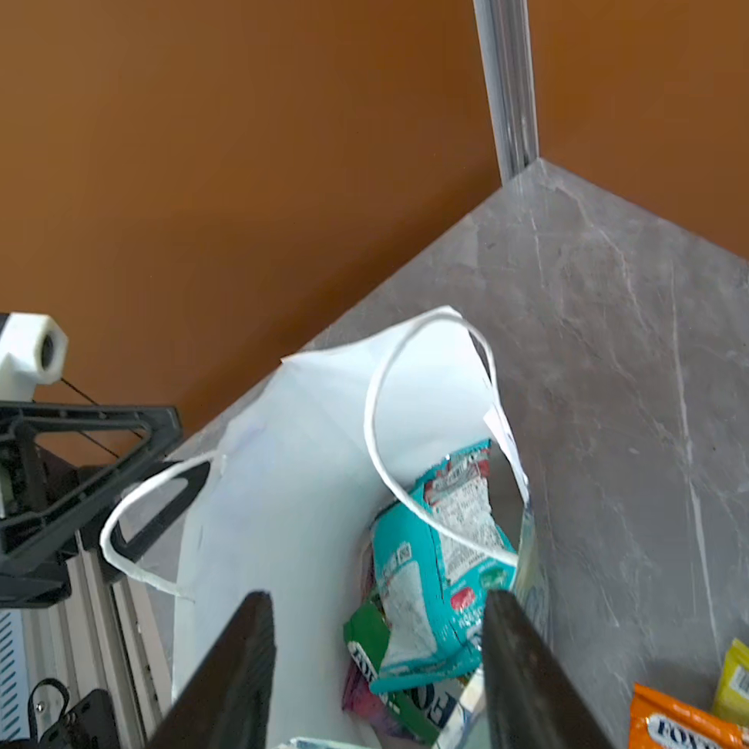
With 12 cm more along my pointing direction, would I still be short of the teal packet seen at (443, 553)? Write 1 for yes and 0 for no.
1

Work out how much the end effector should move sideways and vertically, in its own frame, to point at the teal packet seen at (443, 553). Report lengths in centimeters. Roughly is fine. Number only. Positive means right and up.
[5, -22]

